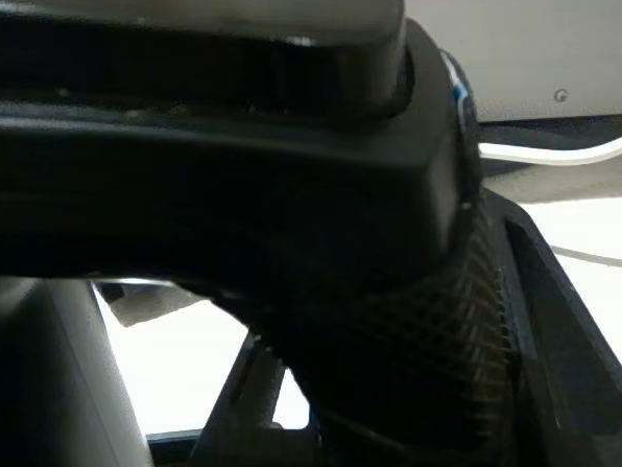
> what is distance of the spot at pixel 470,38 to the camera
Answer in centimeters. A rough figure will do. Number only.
38
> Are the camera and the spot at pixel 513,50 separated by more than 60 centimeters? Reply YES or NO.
NO
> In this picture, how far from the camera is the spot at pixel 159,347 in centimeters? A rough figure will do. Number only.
31
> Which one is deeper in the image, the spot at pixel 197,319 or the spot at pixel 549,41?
spot at pixel 549,41
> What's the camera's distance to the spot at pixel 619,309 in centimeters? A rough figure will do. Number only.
33
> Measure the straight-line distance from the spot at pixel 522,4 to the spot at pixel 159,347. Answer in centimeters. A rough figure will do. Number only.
27
